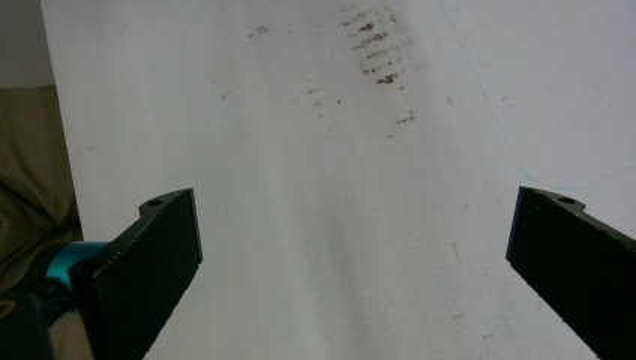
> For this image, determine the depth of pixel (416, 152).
22.7 centimeters or so.
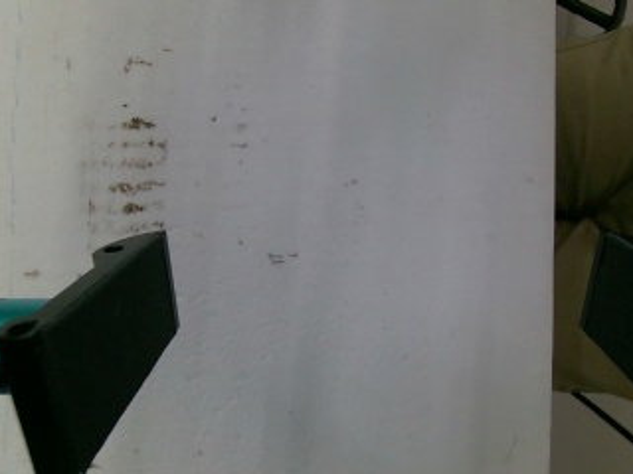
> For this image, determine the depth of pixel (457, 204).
24.4 centimeters or so.
